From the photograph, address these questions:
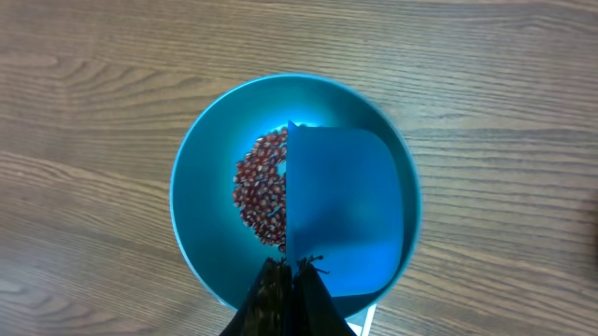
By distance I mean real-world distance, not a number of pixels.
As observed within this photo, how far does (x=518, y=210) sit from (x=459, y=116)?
3.79 inches

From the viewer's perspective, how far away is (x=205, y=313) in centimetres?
32.4

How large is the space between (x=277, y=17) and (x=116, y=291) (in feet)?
1.147

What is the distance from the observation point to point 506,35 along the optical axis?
0.259 metres

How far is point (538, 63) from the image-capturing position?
255mm

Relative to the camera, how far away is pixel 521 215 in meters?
0.261

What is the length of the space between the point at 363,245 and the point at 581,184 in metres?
0.264

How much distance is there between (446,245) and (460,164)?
2.91 inches

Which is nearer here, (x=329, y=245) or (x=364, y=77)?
(x=329, y=245)

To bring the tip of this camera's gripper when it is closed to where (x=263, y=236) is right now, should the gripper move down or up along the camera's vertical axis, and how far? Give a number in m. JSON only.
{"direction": "down", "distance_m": 0.025}

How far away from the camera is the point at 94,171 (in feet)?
1.130

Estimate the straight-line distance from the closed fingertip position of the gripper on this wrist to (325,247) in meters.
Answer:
0.014

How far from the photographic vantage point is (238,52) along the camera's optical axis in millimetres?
306

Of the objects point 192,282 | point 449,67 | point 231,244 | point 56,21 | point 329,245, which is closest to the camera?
point 329,245

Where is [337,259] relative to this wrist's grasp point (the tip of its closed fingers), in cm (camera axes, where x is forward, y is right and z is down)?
(0.7, 1.4, -0.3)

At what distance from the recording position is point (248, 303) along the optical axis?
0.215 feet

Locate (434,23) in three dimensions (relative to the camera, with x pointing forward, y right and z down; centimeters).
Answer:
(27.0, 12.3, -12.8)

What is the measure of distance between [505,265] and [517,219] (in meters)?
0.042

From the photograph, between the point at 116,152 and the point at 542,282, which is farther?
the point at 116,152

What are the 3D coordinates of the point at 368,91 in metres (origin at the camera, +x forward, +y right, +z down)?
(0.283, 0.067, -0.070)

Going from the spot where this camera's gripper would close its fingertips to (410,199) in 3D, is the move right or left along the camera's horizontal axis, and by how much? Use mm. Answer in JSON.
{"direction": "right", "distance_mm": 71}

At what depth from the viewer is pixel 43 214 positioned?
36.0cm

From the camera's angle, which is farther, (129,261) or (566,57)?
(129,261)

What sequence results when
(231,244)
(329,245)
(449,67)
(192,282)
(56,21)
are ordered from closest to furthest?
(329,245)
(231,244)
(449,67)
(192,282)
(56,21)

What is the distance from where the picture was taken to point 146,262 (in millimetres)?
336

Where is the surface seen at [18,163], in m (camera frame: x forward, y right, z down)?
(0.365, -0.338, -0.003)

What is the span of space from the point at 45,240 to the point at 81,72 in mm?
205
